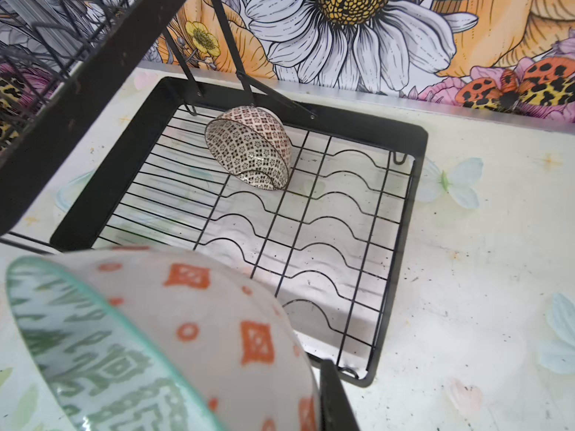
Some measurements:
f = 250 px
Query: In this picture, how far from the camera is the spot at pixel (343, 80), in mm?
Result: 454 millimetres.
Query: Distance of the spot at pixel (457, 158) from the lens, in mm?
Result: Its depth is about 353 millimetres.
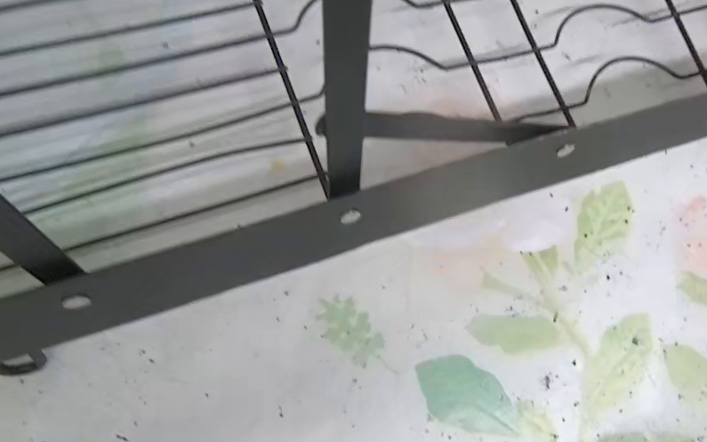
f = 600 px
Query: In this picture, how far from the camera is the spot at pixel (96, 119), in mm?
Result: 310 millimetres.
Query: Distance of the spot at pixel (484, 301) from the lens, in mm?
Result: Its depth is about 284 millimetres.
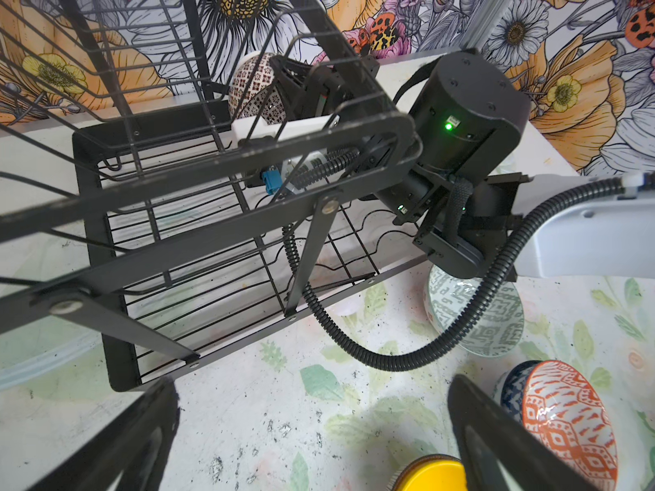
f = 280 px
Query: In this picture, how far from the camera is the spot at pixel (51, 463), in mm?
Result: 239 millimetres.
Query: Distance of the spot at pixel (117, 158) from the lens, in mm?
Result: Its depth is about 351 millimetres.
